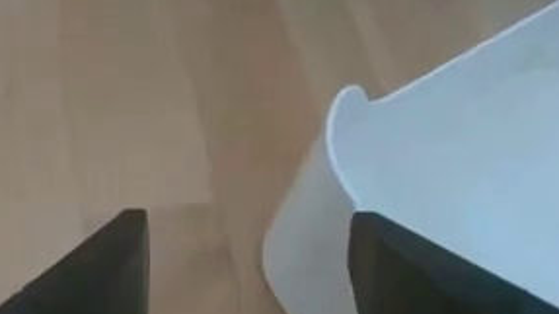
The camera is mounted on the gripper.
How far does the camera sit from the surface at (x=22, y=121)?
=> roughly 21.4 cm
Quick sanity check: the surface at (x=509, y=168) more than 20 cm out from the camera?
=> yes
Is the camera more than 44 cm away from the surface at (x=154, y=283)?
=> no
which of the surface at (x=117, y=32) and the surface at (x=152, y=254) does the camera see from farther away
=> the surface at (x=117, y=32)
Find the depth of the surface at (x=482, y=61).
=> roughly 26.2 cm
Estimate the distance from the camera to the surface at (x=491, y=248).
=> roughly 25.3 cm
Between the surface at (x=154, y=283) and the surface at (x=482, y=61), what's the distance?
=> roughly 15.4 cm
